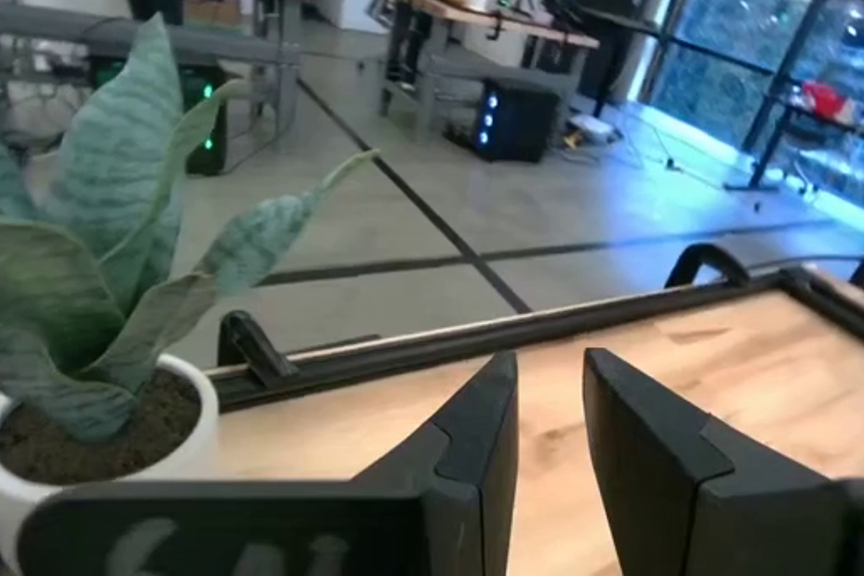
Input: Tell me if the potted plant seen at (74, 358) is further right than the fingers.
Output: no
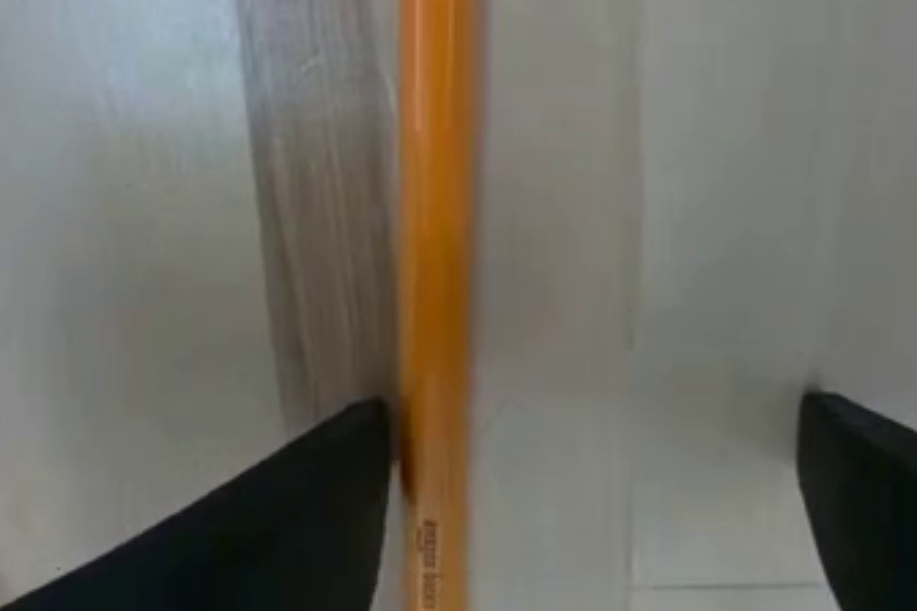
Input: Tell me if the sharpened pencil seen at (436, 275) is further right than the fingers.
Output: no
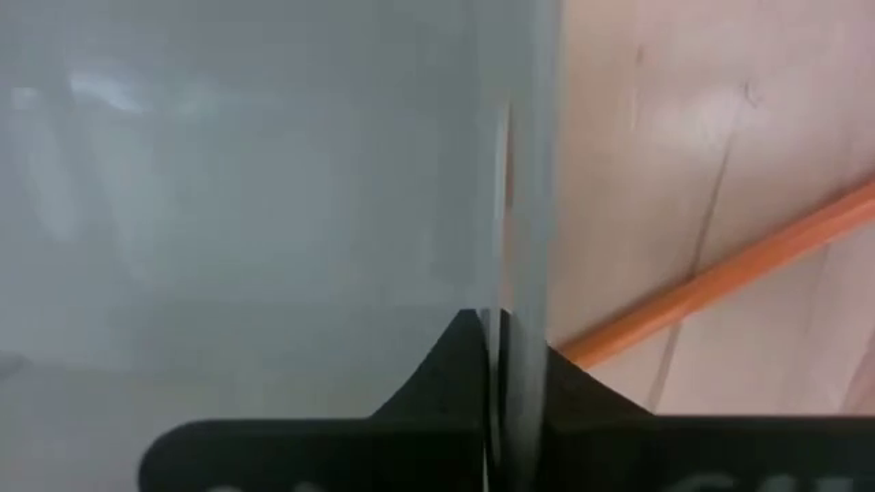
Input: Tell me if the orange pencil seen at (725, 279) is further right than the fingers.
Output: yes
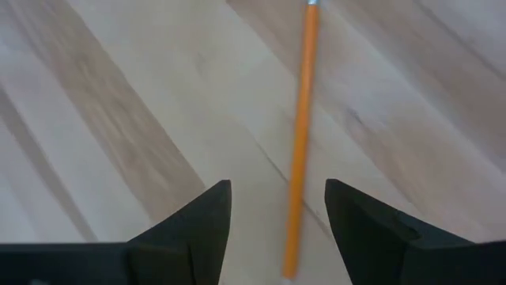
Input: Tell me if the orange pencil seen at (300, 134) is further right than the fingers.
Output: yes
